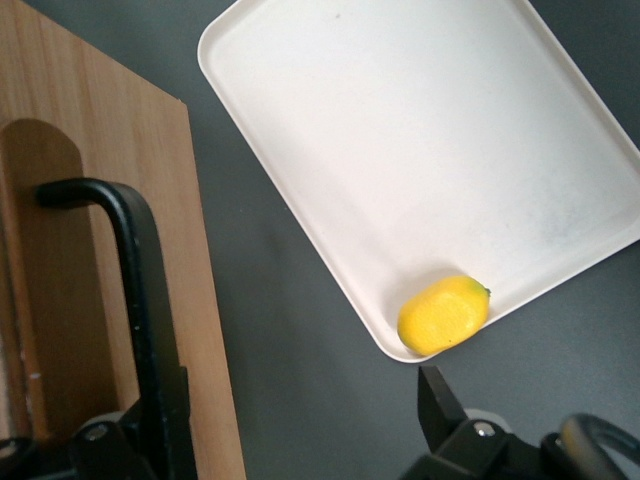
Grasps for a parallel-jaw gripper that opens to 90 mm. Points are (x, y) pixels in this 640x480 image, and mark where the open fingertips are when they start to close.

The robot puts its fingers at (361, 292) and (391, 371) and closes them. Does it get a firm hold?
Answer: No

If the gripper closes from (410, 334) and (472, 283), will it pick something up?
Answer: No

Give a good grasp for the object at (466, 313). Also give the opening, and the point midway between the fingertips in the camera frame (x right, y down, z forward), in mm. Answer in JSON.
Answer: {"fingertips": [[419, 275], [462, 344]], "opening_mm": 71, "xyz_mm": [103, 61, 341]}

